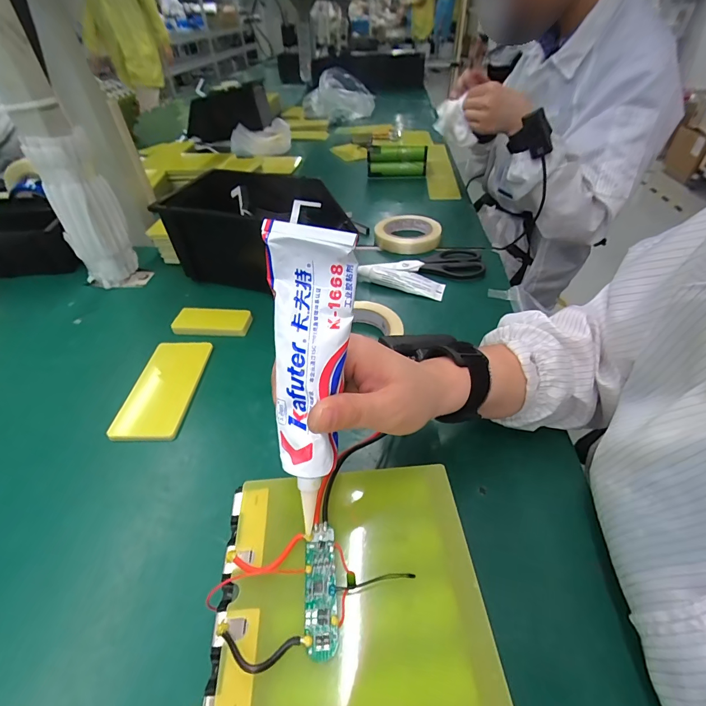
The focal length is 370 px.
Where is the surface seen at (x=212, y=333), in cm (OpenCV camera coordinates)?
(-18.1, -2.5, 47.6)

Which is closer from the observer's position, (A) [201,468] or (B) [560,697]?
(B) [560,697]

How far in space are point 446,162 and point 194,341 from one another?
82.4cm

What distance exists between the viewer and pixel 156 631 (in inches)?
10.22

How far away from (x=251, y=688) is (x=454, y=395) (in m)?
0.200

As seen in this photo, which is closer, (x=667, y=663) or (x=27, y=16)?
(x=667, y=663)

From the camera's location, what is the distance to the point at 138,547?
0.987 ft

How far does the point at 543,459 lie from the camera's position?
1.122 ft

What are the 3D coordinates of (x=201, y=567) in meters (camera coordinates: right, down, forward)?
(-0.117, 0.166, 0.288)

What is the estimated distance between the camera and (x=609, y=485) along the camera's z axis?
0.263m

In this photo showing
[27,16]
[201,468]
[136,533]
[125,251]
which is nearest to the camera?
[136,533]

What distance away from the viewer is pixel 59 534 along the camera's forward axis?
0.309 metres

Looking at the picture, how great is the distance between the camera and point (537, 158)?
0.643 m

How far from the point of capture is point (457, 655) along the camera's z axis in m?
0.190

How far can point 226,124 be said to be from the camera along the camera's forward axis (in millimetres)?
1147

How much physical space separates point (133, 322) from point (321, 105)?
1.154m

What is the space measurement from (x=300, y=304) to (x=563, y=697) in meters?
0.291

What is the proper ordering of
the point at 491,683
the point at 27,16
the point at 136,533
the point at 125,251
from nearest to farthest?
the point at 491,683
the point at 136,533
the point at 27,16
the point at 125,251

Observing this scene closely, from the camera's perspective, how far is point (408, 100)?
1639mm

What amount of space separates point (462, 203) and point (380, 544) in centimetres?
72.7

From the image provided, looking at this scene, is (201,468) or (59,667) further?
(201,468)

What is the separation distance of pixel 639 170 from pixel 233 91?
3.372ft

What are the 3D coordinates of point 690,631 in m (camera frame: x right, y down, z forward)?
(0.173, 0.143, 0.190)
